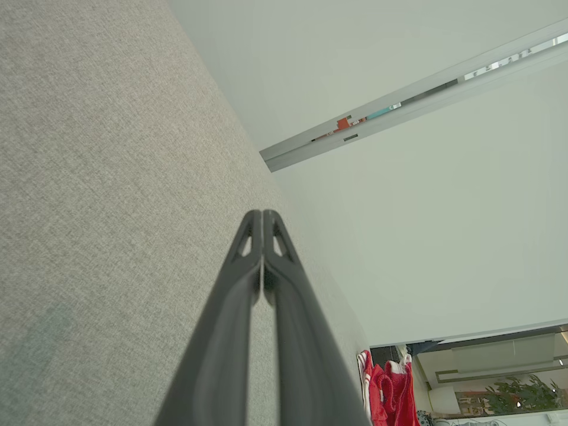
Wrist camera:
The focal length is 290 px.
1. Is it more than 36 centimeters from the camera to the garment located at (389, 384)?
yes
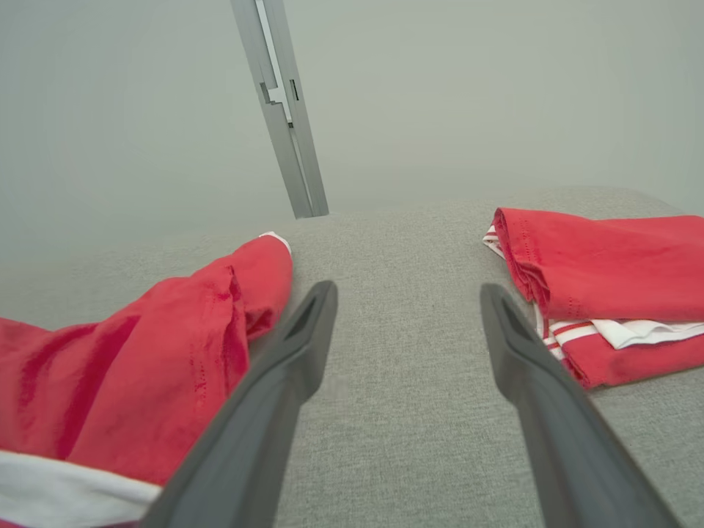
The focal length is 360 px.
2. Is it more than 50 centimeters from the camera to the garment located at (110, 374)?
no
